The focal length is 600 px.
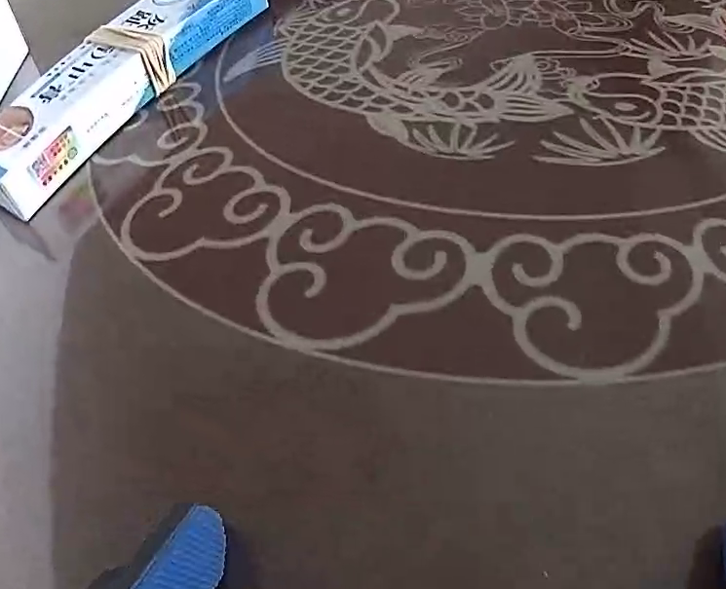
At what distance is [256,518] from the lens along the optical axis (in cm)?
11.6

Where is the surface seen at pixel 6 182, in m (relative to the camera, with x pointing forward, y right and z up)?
(0.180, -0.126, 0.040)

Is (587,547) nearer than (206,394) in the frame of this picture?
Yes

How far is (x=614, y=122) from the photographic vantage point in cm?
17.0

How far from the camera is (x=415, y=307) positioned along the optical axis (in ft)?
0.460

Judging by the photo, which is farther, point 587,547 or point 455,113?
point 455,113

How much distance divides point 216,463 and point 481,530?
0.058 m

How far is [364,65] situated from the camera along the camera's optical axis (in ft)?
0.679

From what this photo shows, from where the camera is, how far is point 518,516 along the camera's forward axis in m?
0.107

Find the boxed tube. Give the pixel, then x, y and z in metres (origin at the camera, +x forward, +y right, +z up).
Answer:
(124, 83), at (0.206, -0.093, 0.080)

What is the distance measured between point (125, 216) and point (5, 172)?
54mm

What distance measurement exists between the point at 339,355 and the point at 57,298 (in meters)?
0.094

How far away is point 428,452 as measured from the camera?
0.118 m

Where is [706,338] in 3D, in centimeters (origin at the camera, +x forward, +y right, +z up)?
(12.1, 7.8, -0.9)

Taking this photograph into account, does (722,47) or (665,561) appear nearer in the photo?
(665,561)

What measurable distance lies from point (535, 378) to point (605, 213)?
54mm

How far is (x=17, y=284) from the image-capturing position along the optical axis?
0.173 m

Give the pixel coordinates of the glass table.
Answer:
[483, 399]

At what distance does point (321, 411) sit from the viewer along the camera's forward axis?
12.8cm
